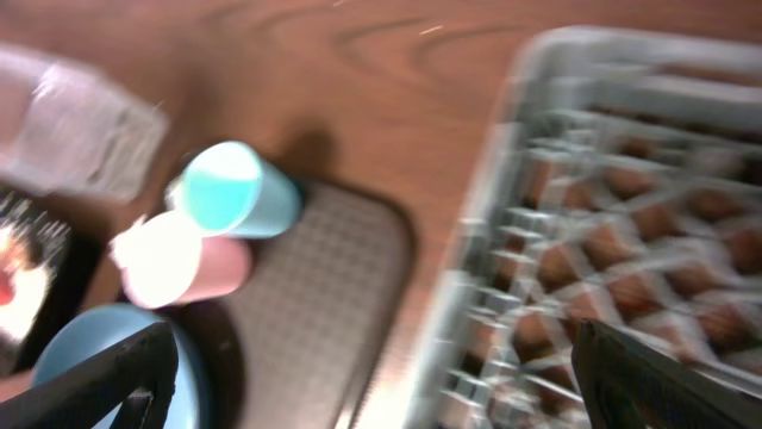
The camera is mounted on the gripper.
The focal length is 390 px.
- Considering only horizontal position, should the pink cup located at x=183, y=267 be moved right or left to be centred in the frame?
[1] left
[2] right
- 2
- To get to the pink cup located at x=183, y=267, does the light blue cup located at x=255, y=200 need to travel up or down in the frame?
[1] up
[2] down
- 2
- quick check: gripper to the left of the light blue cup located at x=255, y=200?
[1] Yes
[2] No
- 2
